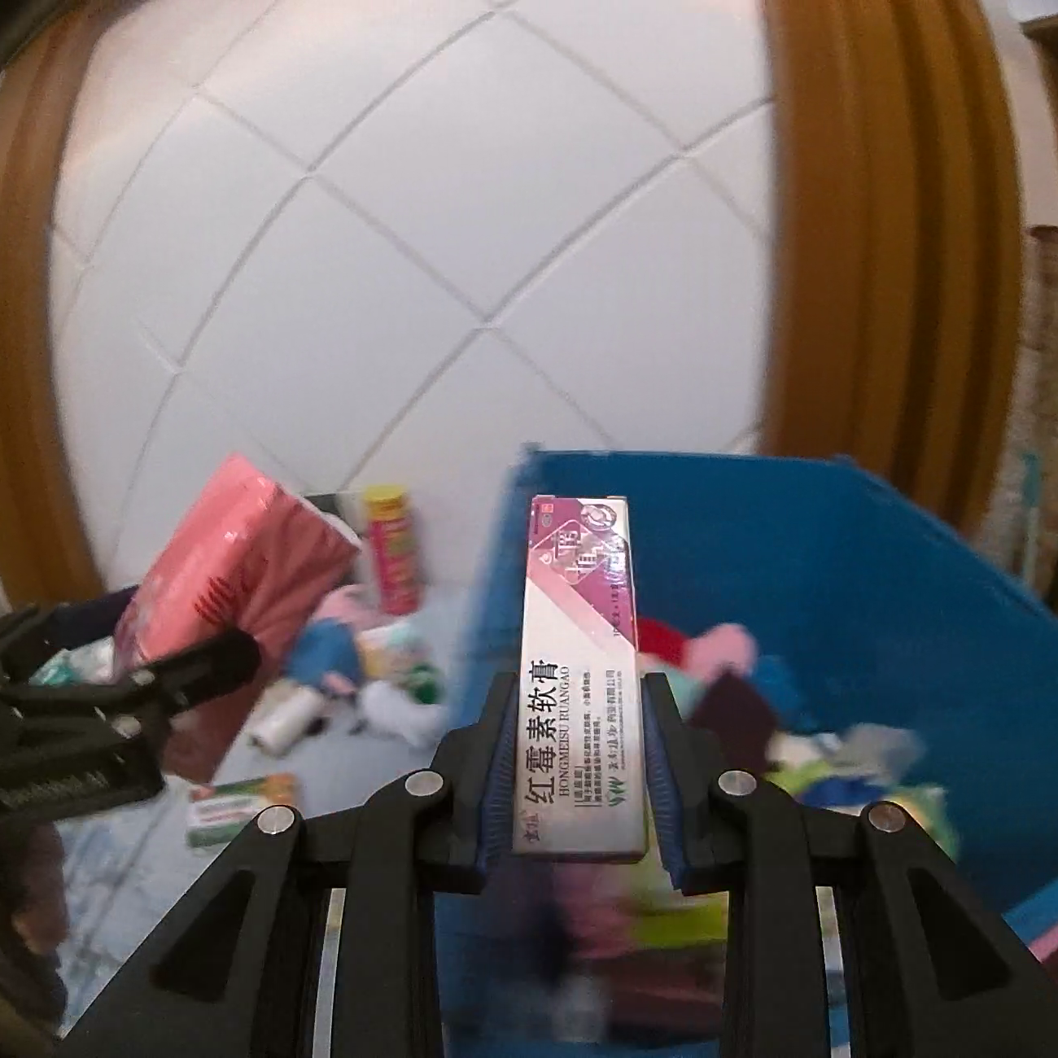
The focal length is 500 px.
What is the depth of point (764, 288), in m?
0.689
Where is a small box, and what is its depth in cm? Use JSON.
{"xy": [579, 769], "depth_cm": 11.5}
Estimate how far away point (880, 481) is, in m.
0.490
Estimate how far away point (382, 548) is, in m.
0.727
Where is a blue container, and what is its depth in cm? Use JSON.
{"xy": [896, 626], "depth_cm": 43.8}
